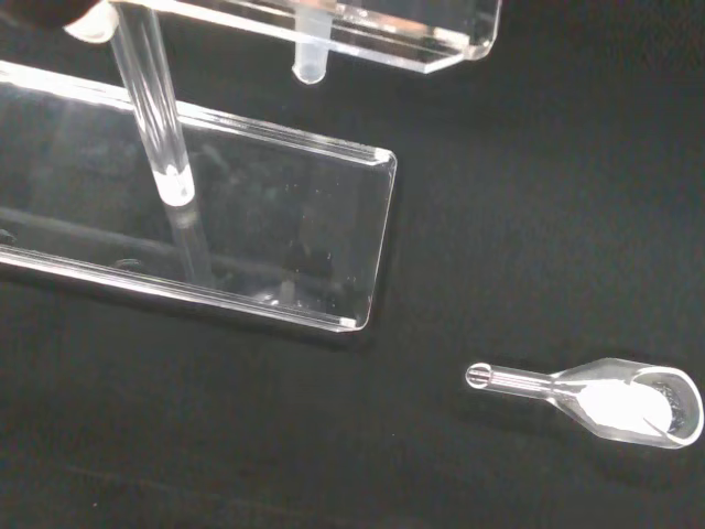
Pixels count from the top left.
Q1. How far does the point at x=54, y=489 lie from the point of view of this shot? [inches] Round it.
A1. 11 in

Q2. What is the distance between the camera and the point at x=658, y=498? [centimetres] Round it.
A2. 30 cm

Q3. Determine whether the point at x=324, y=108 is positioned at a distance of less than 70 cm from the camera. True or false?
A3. true

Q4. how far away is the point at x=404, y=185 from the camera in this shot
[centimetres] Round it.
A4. 34 cm

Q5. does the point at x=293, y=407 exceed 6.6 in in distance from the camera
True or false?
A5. true

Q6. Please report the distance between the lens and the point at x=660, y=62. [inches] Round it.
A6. 15 in

